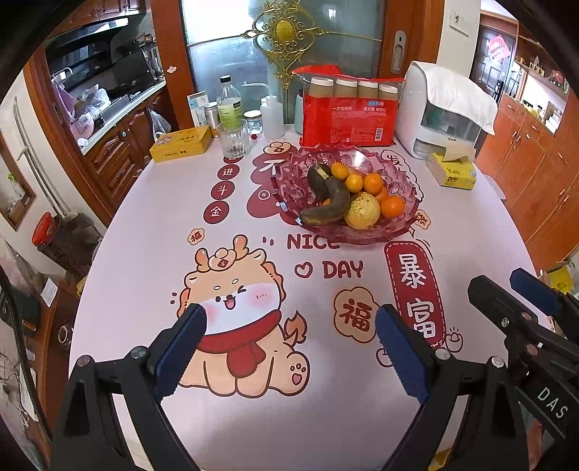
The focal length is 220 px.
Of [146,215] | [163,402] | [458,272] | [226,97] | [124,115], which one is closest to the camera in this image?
[163,402]

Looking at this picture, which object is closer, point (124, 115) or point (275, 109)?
point (275, 109)

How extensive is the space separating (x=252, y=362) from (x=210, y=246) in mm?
218

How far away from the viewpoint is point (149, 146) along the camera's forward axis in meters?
1.44

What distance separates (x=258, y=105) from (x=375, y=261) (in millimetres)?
606

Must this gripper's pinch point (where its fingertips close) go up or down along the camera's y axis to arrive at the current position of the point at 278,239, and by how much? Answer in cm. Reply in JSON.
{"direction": "up", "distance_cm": 4.6}

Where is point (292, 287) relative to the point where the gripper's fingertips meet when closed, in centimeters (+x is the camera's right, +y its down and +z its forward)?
(0.7, 3.1, 21.6)

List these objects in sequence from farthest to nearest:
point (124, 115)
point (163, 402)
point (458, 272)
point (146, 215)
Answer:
point (124, 115), point (146, 215), point (458, 272), point (163, 402)

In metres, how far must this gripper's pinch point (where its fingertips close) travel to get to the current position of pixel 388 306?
0.06

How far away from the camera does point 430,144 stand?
1.619 feet

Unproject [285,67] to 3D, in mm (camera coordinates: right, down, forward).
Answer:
(-8, -550, 525)

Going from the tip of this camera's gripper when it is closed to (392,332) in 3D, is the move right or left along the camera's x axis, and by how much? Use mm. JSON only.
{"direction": "right", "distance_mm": 49}

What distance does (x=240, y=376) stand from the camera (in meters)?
0.27

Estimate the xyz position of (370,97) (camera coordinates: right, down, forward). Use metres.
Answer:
(0.216, -0.389, 0.461)

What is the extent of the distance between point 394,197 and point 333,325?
24.2 centimetres

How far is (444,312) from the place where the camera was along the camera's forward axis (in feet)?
1.00

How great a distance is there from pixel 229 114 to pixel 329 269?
0.51m

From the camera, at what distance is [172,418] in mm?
222

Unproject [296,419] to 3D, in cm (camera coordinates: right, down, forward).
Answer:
(1.2, 23.4, 23.3)

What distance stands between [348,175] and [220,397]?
0.42 meters

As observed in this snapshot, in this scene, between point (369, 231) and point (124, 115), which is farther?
point (124, 115)

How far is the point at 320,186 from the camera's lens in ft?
1.32

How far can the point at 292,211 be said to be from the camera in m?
0.35

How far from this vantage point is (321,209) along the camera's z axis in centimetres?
32.6

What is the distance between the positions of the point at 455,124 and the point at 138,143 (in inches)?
74.70

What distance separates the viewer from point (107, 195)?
1004 millimetres

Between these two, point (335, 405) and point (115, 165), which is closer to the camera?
point (335, 405)
